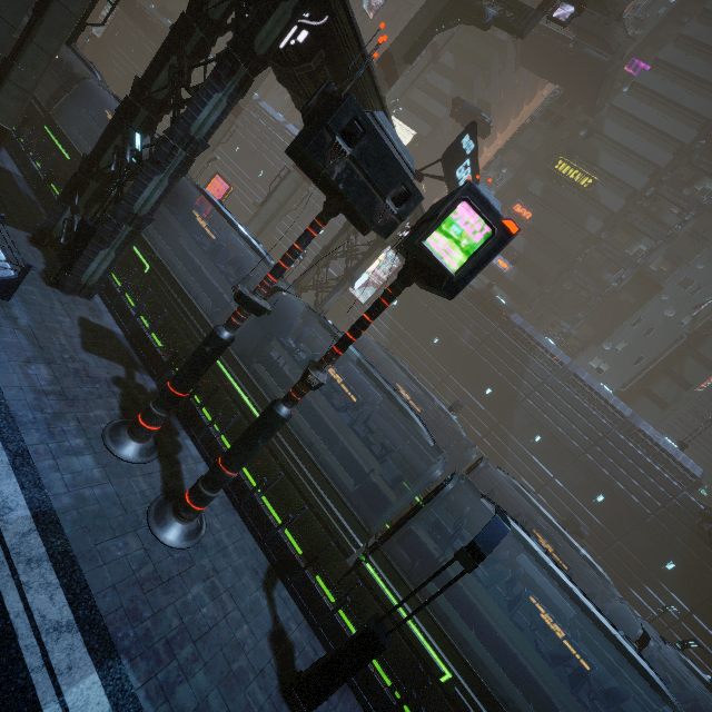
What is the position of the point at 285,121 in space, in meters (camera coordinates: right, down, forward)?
(-8.79, -29.15, 44.31)

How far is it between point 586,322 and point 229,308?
45.0 metres

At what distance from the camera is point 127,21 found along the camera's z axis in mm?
56188

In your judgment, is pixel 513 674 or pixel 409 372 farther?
pixel 409 372

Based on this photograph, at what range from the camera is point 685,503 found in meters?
26.3

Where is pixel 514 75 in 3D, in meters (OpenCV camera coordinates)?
(23.31, -41.30, 52.34)

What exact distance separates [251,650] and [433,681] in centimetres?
501

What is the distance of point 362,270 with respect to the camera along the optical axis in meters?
23.6

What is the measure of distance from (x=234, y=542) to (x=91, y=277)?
9760 mm

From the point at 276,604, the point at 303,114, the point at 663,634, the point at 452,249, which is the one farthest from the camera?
the point at 663,634

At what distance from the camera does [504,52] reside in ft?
157

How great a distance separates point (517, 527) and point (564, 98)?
52762 mm

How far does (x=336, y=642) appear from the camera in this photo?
8633mm

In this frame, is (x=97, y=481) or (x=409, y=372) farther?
(x=409, y=372)

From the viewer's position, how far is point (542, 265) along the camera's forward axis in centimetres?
4022

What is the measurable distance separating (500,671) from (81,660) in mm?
8972

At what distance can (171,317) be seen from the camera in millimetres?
13578

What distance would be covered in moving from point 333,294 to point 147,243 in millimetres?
11411

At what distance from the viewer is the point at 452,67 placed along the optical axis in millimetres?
48594

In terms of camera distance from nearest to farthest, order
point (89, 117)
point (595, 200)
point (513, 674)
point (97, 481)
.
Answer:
point (97, 481)
point (513, 674)
point (89, 117)
point (595, 200)

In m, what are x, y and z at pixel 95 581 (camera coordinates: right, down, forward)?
(-4.65, 4.02, 6.35)

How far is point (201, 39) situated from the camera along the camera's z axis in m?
11.4
